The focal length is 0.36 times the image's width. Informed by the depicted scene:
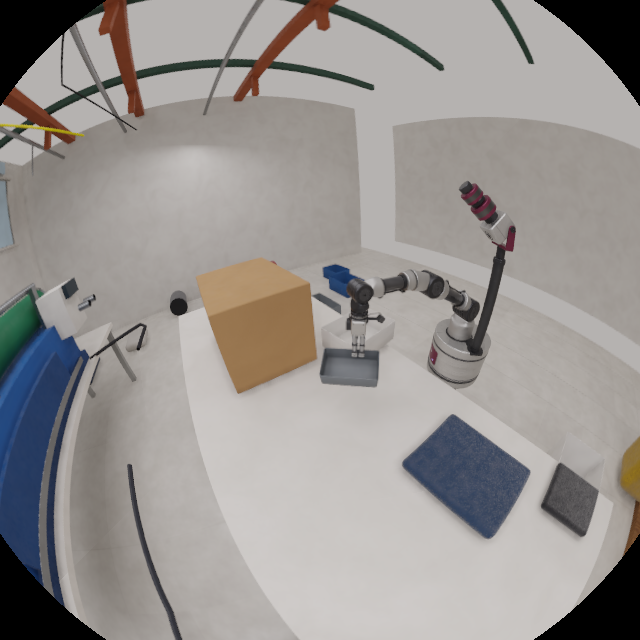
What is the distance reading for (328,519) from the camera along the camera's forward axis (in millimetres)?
587

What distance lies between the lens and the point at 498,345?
248.6 cm

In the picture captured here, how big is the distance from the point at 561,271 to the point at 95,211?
32.639ft

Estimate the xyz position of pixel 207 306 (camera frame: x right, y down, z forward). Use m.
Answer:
(-0.506, -0.061, 0.959)

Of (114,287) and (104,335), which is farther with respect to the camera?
(114,287)

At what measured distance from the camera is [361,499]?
644 millimetres

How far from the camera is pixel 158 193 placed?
3.14 metres

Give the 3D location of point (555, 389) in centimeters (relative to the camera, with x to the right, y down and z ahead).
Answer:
(279.9, 82.6, 164.0)

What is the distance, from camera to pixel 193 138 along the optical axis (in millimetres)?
2991

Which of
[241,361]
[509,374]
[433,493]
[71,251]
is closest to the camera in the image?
[433,493]

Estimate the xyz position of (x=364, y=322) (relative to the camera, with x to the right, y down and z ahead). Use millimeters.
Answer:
(153, 9, 786)

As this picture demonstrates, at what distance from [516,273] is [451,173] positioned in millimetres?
3270

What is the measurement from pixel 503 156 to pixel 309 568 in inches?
285.77

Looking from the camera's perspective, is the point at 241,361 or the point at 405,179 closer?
the point at 241,361

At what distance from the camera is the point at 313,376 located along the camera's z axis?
4.016 feet

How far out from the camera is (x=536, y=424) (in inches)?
54.95

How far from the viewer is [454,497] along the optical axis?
0.54m

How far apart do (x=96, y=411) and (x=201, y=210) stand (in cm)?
389.2

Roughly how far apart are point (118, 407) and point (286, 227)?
4693mm

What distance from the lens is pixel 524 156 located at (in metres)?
2.92

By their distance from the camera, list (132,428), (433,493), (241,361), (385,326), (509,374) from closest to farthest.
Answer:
(433,493)
(241,361)
(385,326)
(132,428)
(509,374)

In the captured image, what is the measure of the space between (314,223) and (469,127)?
5.18 metres

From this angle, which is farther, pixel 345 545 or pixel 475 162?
pixel 475 162
